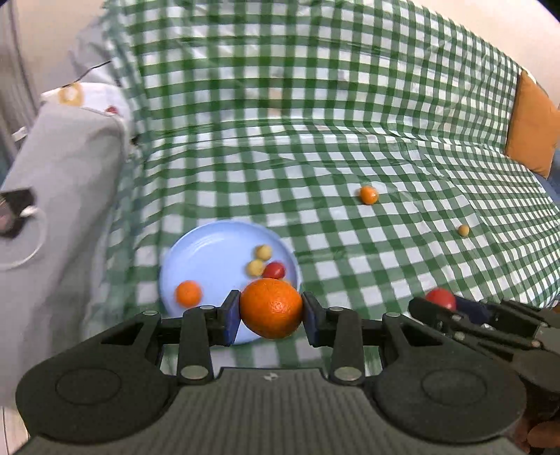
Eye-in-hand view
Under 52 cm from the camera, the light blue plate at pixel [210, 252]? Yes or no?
Yes.
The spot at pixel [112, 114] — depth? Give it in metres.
Looks like 0.417 m.
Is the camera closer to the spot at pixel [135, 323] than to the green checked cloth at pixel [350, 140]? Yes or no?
Yes.
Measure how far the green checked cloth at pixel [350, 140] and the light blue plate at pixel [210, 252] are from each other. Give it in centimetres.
They're about 44.7 cm apart.
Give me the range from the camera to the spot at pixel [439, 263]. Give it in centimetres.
The depth is 41.5 cm.
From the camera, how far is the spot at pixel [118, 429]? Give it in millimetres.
34 mm.
